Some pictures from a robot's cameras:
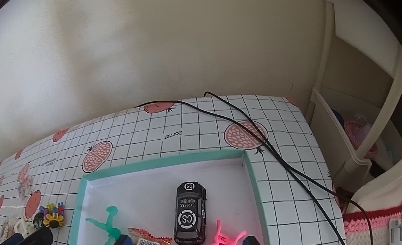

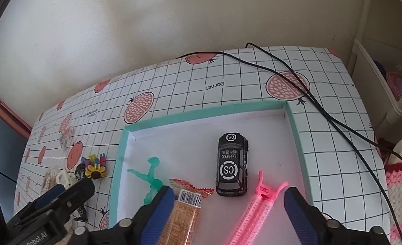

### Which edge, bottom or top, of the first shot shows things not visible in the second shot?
Top.

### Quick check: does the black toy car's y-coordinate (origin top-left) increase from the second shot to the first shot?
Yes.

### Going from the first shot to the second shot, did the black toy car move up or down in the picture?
Up.

